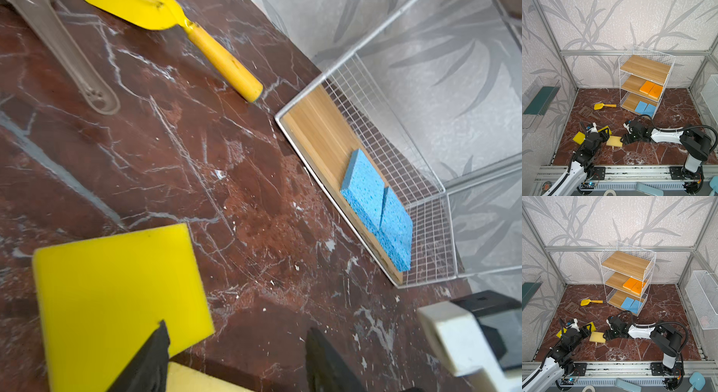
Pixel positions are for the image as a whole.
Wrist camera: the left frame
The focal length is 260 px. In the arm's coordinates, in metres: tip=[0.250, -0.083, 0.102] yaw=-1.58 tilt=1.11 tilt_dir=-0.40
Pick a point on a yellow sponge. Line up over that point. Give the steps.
Yellow sponge: pixel (116, 313)
Going straight down, the gripper lands at: (138, 349)
Error right in the picture ≈ -0.023 m
Error up in the picture ≈ 0.015 m
Picture right, in the arm's axes = (cos(yaw), sin(yaw)) = (cos(-1.58), sin(-1.58)) = (-0.009, -1.000)
Picture up, in the arm's axes = (-sin(yaw), cos(yaw)) = (1.000, -0.009)
Move = error right × picture right + error up × picture up = -0.023 × (-0.009, -1.000) + 0.015 × (1.000, -0.009) = (0.015, 0.023) m
New position = tip + move = (0.250, -0.083) + (0.015, 0.023) = (0.265, -0.060) m
Length of the move = √(0.015² + 0.023²) = 0.027 m
Already lined up (within 0.02 m)? 0.027 ≥ 0.02, so no
